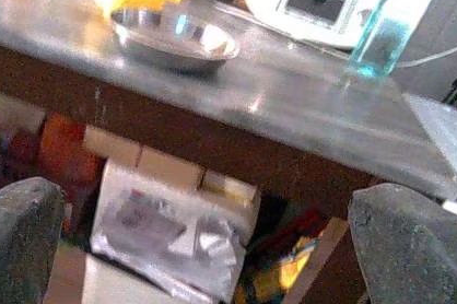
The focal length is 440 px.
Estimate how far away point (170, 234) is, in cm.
96.0
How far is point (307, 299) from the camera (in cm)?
56.6
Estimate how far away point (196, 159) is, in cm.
52.0
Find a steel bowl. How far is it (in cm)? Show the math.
Position in the image: (188, 42)
Edge pixels: (113, 30), (237, 51)
Size in pixels = √((237 - 113)² + (51 - 30)²) = 126 px
True size ≈ 14.4 cm
Distance = focal length · true size / size in pixels = 440 · 14.4 / 126 = 50.3 cm
